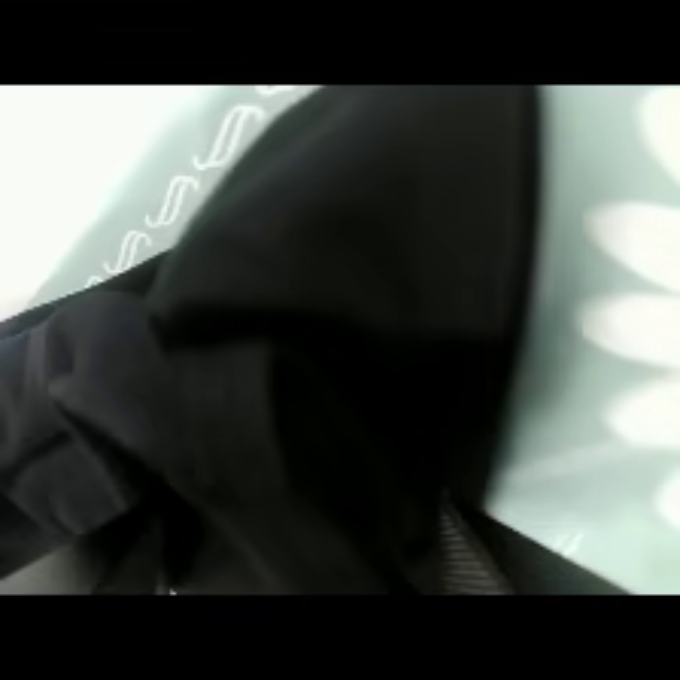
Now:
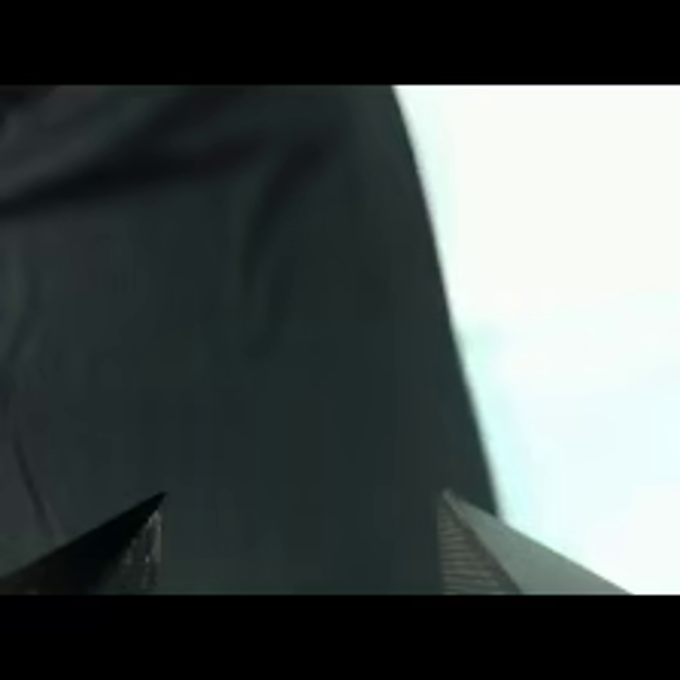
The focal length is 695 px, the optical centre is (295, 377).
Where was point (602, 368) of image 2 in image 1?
out of view
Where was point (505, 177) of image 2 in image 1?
out of view
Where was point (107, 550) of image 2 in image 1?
on the gripper
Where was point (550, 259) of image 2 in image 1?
out of view
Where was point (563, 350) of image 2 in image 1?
out of view
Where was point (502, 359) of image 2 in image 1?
out of view
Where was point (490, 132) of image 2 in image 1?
out of view
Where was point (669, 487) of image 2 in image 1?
out of view
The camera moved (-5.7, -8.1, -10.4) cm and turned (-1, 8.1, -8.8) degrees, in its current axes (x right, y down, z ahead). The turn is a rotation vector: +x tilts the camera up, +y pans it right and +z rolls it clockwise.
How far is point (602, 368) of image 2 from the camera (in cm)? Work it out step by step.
Same point in image 1: out of view, so can't triangulate
Depth by eye ≈ 23.8 cm
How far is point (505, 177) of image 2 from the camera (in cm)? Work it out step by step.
Same point in image 1: out of view, so can't triangulate
Depth by eye ≈ 24.3 cm
